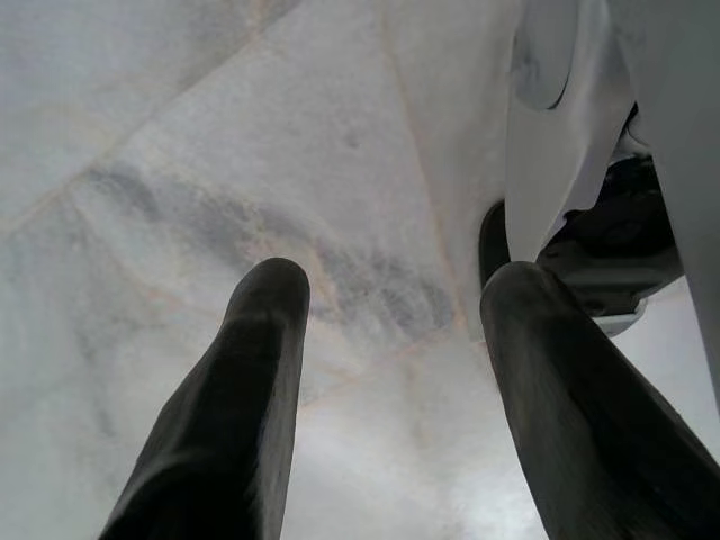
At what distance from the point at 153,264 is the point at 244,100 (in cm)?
19.2

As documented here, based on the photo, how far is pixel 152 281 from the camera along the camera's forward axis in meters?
0.474

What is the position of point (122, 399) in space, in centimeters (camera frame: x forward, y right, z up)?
(48.8, -25.6, -14.0)

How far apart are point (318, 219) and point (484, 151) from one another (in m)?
0.171

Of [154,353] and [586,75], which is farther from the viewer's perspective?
[154,353]

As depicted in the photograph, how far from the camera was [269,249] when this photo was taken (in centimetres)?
46.1

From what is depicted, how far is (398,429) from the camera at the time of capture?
46.8cm

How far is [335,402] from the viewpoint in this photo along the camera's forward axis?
471mm

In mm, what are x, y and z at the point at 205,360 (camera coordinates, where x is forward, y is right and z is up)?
(73, -25, -15)

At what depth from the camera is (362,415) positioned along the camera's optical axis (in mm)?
470

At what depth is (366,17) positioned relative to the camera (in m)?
0.418

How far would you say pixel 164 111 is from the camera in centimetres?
44.8

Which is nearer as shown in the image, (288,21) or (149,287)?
(288,21)

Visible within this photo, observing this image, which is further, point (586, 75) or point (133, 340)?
point (133, 340)

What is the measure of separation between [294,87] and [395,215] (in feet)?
0.512

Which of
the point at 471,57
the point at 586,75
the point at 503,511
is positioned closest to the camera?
the point at 586,75

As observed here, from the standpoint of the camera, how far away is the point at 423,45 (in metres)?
0.416

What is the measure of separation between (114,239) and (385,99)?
31.0 cm

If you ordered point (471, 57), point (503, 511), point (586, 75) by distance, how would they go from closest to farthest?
point (586, 75)
point (471, 57)
point (503, 511)

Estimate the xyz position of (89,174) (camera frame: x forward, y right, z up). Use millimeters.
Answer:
(465, -277, 97)

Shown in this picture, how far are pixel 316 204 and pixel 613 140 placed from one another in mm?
308

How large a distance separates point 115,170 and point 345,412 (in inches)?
13.47

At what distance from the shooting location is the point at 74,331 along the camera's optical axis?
0.486 meters
